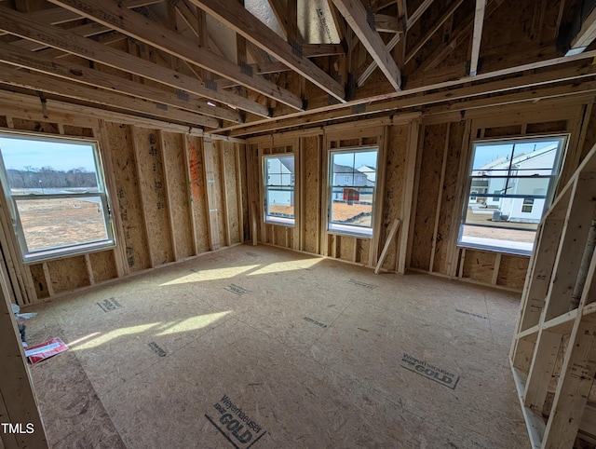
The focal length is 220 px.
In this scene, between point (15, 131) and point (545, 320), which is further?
point (15, 131)

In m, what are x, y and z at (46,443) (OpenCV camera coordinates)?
(-1.23, 1.07, 1.07)

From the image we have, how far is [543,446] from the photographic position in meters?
1.22

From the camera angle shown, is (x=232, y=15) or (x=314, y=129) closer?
(x=232, y=15)

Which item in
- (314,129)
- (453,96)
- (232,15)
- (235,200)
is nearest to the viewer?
(232,15)

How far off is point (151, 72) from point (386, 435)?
3.44m

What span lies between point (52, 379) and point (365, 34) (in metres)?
3.60

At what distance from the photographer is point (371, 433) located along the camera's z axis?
143 cm

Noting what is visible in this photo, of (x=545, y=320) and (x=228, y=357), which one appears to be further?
(x=228, y=357)

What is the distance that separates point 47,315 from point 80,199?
1.60 metres

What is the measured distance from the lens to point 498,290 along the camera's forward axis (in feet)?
10.9

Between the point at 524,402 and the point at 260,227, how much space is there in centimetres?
503

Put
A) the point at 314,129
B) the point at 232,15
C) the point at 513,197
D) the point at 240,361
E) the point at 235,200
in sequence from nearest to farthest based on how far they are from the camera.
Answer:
the point at 232,15 → the point at 240,361 → the point at 513,197 → the point at 314,129 → the point at 235,200

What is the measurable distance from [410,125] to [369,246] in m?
2.16

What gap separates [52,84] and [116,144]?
4.22 feet

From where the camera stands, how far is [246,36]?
1.50 meters

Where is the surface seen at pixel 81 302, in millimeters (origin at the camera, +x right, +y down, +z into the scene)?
(-2950, 1059, 2982)

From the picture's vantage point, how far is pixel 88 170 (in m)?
3.31

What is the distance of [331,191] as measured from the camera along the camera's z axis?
442 centimetres

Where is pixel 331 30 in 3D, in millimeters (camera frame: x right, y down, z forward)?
(380, -2233, 2518)

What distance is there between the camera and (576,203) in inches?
54.7

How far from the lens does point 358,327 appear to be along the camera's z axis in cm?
246

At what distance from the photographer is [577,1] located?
1664mm
